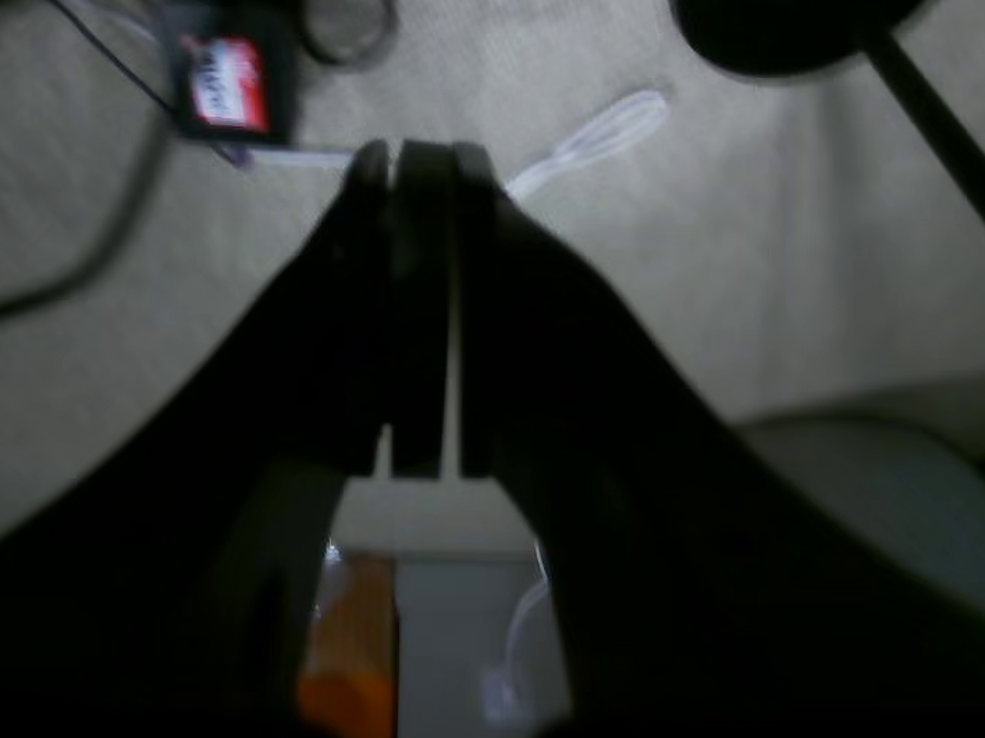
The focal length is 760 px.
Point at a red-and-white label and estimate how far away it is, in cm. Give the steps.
Location: (226, 56)
Edges: (223, 37), (231, 126)
Size in the image = √((231 − 223)² + (126 − 37)²) = 89 px
Real size ≈ 6.9 cm
Distance from the camera = focal length × real size ÷ size in the image = 760 × 6.9 ÷ 89 = 58.9 cm
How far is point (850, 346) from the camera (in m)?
0.978
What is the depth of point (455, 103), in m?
0.695
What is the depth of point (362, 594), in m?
1.487
